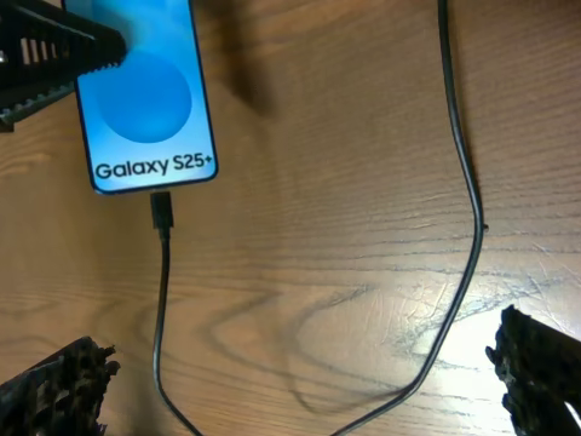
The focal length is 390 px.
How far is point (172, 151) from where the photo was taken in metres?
0.232

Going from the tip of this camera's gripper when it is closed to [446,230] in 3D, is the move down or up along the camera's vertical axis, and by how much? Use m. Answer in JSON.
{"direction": "up", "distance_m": 0.027}

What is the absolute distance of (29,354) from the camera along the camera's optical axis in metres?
0.601

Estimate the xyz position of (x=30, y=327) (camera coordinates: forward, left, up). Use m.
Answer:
(0.580, 0.390, -0.165)

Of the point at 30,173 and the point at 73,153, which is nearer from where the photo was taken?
the point at 73,153

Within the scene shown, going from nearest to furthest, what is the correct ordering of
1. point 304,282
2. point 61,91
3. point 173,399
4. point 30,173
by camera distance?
point 61,91 → point 304,282 → point 173,399 → point 30,173

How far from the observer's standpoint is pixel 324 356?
0.308 metres

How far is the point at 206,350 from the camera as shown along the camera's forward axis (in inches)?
14.93

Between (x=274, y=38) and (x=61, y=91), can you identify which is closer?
(x=61, y=91)

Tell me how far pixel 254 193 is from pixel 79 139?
240 millimetres

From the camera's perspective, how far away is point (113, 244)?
427 mm

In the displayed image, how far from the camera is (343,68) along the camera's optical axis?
0.256m

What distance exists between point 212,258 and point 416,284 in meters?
0.179

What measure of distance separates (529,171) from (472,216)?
3.8cm

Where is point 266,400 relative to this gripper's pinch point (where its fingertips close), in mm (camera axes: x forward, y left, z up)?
(255, 19, -128)

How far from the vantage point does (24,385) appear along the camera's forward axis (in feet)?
0.235

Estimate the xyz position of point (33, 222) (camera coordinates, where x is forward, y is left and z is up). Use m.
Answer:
(0.514, 0.342, -0.006)

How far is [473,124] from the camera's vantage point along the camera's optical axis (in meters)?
0.223

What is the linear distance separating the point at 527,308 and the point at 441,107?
4.98 inches

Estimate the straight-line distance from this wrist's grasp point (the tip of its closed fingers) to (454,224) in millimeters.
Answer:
178

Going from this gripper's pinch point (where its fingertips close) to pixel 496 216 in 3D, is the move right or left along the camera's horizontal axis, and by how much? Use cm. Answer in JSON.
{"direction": "right", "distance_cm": 12.0}

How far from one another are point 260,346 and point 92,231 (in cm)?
24.6

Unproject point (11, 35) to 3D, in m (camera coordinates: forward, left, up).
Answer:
(0.197, 0.144, 0.094)

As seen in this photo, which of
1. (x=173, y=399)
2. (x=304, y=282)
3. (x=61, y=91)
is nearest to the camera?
(x=61, y=91)

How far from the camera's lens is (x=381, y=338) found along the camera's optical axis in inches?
10.97

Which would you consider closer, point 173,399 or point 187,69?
point 187,69

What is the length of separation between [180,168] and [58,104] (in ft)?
0.970
